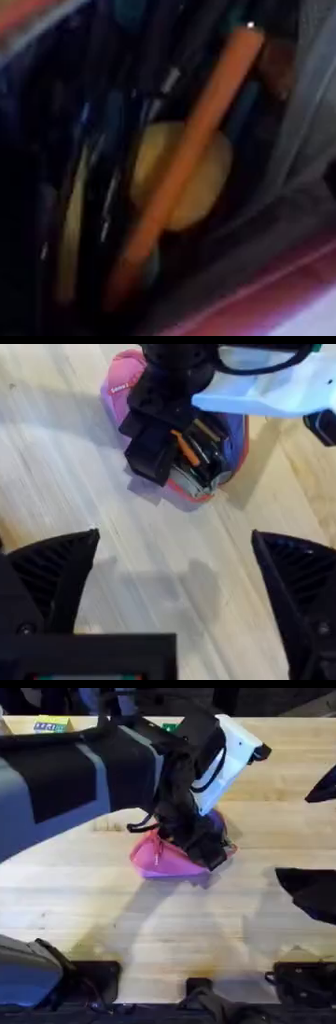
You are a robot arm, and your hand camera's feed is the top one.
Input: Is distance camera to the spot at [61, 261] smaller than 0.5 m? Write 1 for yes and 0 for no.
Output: 1
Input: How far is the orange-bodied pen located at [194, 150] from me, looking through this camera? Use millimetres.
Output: 220
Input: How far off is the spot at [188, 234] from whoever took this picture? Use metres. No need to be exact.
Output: 0.24
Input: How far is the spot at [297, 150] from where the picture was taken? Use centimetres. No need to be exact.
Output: 21
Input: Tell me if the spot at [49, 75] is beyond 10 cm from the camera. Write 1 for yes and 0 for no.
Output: 1
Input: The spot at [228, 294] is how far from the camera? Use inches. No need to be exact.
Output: 8
